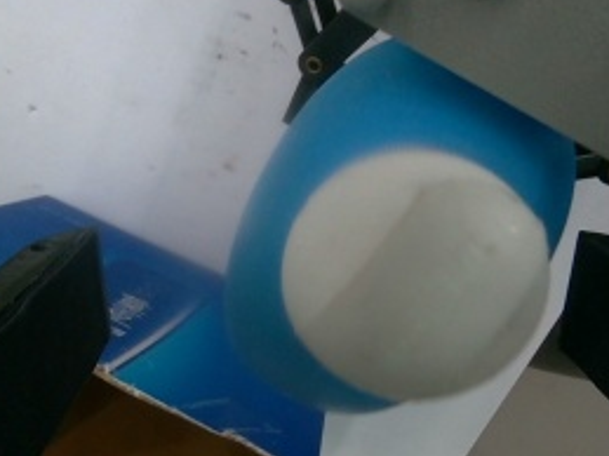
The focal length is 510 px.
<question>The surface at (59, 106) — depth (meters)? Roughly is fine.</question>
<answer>0.37 m</answer>
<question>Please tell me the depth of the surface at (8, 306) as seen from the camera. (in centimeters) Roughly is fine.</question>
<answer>7 cm</answer>
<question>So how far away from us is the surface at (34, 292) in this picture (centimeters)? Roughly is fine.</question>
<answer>7 cm</answer>
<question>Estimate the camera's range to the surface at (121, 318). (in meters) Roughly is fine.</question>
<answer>0.27 m</answer>
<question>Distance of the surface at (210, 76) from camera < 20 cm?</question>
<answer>no</answer>
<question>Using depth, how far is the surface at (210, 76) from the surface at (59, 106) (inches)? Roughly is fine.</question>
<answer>5 in</answer>
